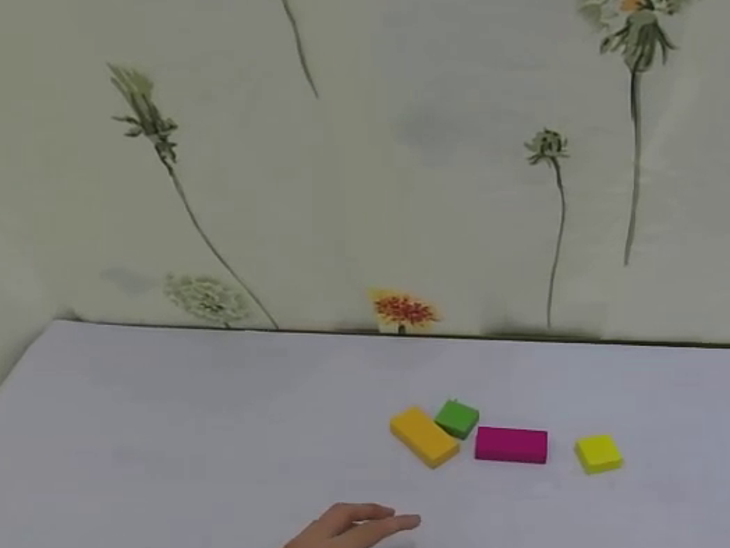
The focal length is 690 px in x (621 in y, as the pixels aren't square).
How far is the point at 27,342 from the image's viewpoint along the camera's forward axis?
27.60 inches

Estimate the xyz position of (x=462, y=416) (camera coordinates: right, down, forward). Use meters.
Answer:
(0.082, 0.134, 0.576)

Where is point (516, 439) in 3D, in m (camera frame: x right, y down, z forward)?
(0.125, 0.152, 0.554)

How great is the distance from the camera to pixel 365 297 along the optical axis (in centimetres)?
66.3

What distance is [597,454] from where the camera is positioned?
53.5 centimetres

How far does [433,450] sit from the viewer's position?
55.7cm

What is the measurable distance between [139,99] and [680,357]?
0.53 m

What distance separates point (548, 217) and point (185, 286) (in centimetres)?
34.2

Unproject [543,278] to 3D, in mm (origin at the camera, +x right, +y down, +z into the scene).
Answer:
(165, 4, 627)

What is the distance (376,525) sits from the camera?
0.44 metres

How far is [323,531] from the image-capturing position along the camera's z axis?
43.6cm

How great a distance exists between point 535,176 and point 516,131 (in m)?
0.04

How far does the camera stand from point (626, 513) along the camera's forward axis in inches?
19.31

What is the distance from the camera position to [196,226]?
62.2 cm

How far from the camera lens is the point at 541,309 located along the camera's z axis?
654mm
